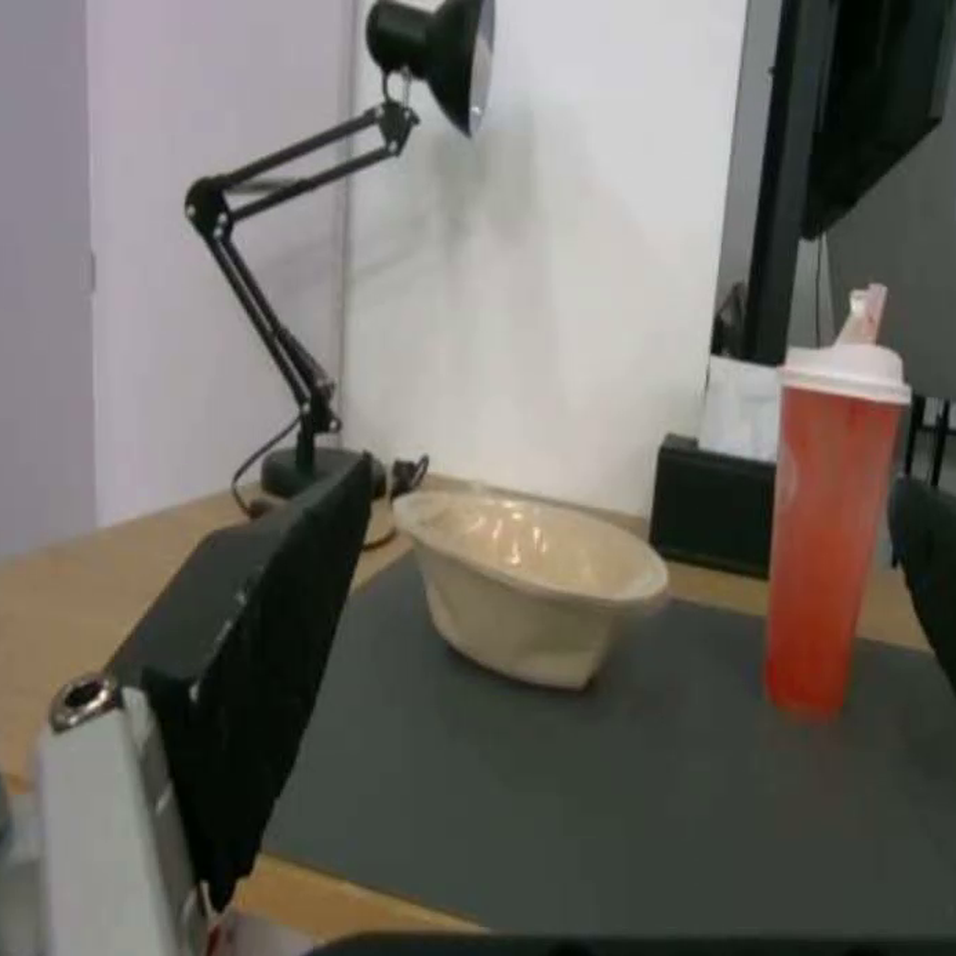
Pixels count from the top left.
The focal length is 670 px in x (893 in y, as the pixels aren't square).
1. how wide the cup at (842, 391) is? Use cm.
The cup at (842, 391) has a width of 7 cm.
